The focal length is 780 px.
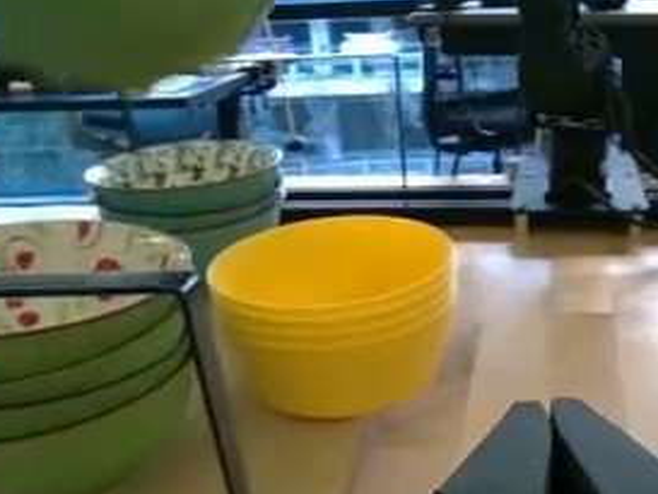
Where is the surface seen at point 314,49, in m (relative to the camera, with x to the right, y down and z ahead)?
(-0.040, -0.780, 3.215)

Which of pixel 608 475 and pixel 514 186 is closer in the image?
pixel 608 475

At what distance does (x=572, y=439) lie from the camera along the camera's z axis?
8.4cm

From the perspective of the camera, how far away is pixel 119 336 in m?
0.291

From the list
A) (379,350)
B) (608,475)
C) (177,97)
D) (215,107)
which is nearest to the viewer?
(608,475)

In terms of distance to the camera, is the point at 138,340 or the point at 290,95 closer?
the point at 138,340

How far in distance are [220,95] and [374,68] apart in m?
1.180

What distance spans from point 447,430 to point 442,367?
73 mm

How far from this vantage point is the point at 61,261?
0.379 metres

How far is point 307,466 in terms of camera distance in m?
0.351

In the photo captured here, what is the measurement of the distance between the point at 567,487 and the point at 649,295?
0.523 metres

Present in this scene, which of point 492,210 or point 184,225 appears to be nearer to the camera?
point 184,225

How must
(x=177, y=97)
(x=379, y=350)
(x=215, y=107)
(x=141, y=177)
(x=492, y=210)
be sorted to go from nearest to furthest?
1. (x=379, y=350)
2. (x=141, y=177)
3. (x=492, y=210)
4. (x=177, y=97)
5. (x=215, y=107)

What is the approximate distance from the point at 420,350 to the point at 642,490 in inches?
11.82

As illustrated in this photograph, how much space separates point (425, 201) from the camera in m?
0.772

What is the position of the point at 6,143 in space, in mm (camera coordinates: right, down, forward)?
(-1300, -418, 3541)

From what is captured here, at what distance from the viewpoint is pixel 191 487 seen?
0.346 m

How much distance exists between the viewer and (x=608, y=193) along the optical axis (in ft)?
2.307

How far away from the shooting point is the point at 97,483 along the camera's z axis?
313 millimetres

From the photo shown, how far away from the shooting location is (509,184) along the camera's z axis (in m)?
0.791

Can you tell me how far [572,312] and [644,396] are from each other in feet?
0.409

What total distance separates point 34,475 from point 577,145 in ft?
1.780

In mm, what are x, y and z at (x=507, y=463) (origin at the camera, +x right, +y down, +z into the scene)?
(19, 23, 78)
